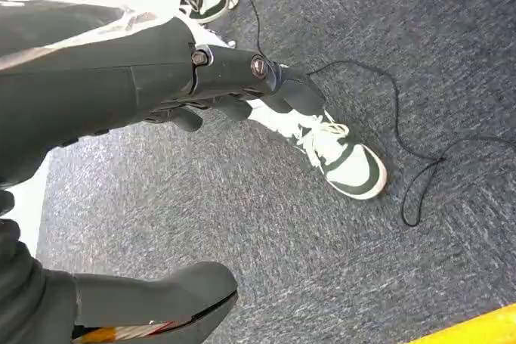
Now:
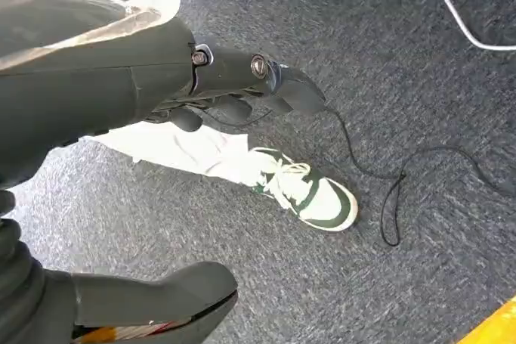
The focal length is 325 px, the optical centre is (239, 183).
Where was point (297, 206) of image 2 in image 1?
[326, 165]
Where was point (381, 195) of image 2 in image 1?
[414, 174]
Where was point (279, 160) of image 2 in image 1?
[319, 117]
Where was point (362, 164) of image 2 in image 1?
[404, 139]
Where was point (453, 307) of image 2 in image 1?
[451, 297]
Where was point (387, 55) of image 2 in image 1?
[469, 25]
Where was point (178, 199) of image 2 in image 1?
[216, 135]
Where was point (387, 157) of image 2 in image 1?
[433, 137]
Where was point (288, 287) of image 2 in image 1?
[298, 241]
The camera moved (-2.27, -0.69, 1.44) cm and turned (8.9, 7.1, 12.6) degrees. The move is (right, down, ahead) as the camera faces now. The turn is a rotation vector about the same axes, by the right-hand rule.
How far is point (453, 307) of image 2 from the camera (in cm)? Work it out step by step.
Same point in image 1: (451, 297)
Lens distortion: small
Corrected for the turn = (451, 297) rotated by (-8.9, -7.1, -12.6) degrees = (432, 301)
Disparity in x = 432 − 453 = -21 px
Pixels from centre = 432 − 239 = 193 px
Depth = (focal length × move right − pixels from centre × move ahead) / disparity = (325 × (-2.27) − 193 × 1.44) / (-21) = (-737.75 − 277.92) / (-21) = -1015.67 / (-21) = 48.4 cm
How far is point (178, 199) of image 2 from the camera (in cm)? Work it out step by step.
Same point in image 1: (216, 135)
Lens distortion: small
Corrected for the turn = (216, 135) rotated by (-8.9, -7.1, -12.6) degrees = (171, 196)
Disparity in x = 171 − 178 = -7 px, too small to triangulate
Estimated depth ≈ 94.3 cm
